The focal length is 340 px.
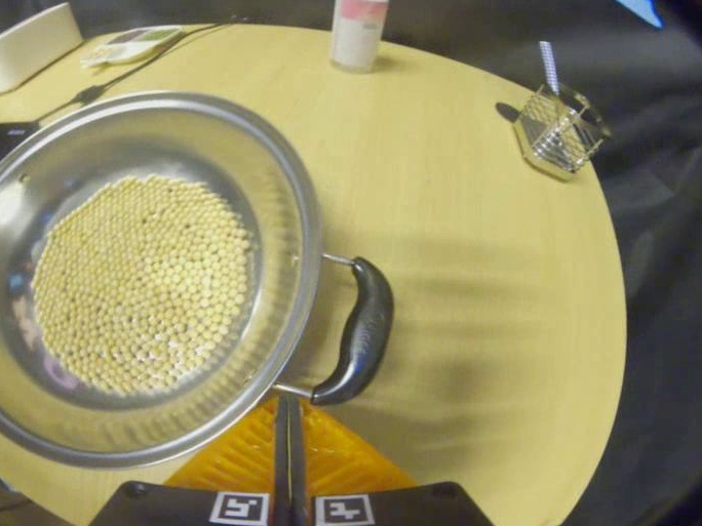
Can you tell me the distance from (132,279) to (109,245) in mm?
41

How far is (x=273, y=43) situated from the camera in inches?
15.67

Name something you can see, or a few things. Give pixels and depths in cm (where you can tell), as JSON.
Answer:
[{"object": "small dish", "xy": [129, 45], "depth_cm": 34.2}, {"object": "bottle", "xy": [359, 16]}, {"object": "round pale wooden table", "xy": [458, 201], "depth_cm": 28.6}, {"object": "white toaster", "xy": [27, 47]}, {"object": "clear cup", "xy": [560, 129]}]

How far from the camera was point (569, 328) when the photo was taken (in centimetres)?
24.7

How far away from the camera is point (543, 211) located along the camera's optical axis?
306mm

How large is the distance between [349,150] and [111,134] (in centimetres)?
21.2

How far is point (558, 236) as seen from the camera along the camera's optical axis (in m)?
0.294

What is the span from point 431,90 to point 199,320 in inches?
16.46

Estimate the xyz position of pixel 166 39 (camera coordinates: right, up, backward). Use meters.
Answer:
(-0.282, 0.436, -0.362)

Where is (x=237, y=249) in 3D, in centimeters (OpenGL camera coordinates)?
(-7.7, 1.1, -21.4)

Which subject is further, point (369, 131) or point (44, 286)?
point (369, 131)

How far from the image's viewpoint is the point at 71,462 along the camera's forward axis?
0.292 feet

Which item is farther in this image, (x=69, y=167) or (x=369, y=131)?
(x=369, y=131)

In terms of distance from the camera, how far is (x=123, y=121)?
0.610ft

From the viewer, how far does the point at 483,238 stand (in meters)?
0.272

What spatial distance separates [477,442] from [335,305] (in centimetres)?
15.6

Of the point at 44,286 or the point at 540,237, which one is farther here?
the point at 540,237

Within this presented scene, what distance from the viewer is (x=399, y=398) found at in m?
0.199
